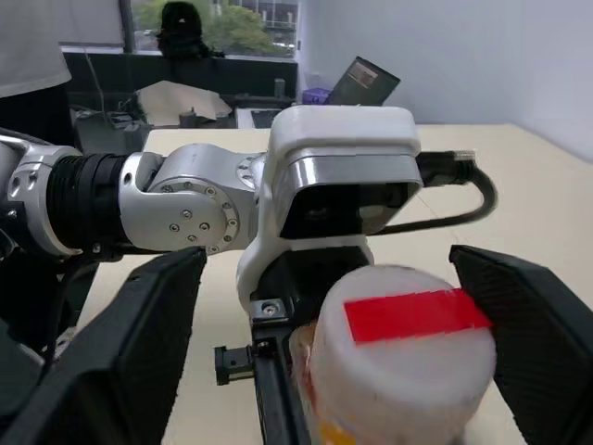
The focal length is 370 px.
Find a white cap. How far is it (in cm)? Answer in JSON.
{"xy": [397, 348], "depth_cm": 7.7}
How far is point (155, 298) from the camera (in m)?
0.069
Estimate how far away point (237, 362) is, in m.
0.121
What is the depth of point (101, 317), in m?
0.066
